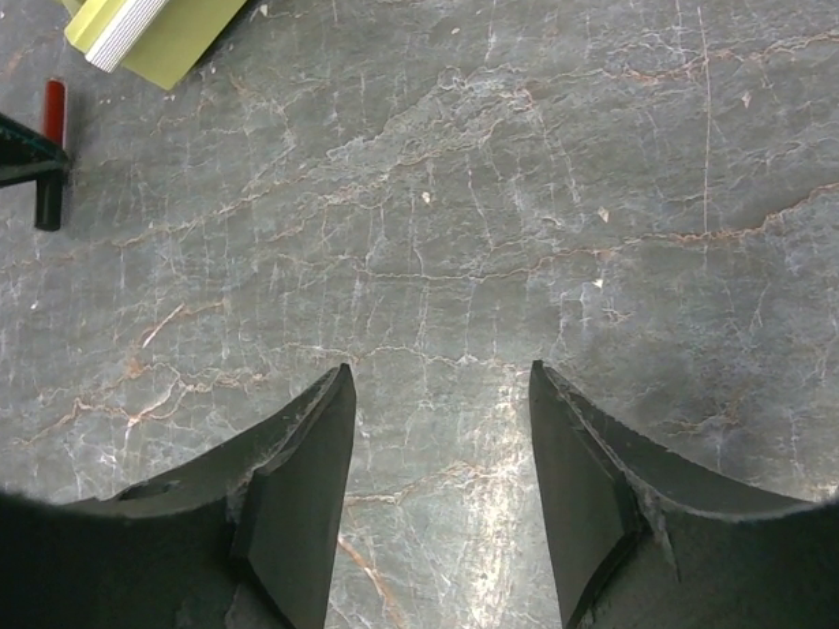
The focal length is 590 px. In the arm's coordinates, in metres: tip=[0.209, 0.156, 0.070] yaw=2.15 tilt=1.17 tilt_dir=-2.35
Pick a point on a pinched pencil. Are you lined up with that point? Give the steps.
Pinched pencil: pixel (52, 104)
Spot straight below the gripper: (524, 398)
Offset right in the image ≈ -0.295 m
Offset up in the image ≈ 0.190 m
Image right, in the arm's axes = (cos(yaw), sin(yaw)) = (cos(2.15), sin(2.15)) = (-0.547, 0.837)
Image up, in the arm's axes = (-sin(yaw), cos(yaw)) = (-0.837, -0.547)
Move = offset right × image right + offset up × image up = -0.295 × (-0.547, 0.837) + 0.190 × (-0.837, -0.547) = (0.002, -0.351) m
Goal = tip + move = (0.209, 0.156) + (0.002, -0.351) = (0.211, -0.195) m
Distance to move = √(0.002² + (-0.351)²) = 0.351 m
Lined up (within 0.02 m)? 0.351 ≥ 0.02, so no
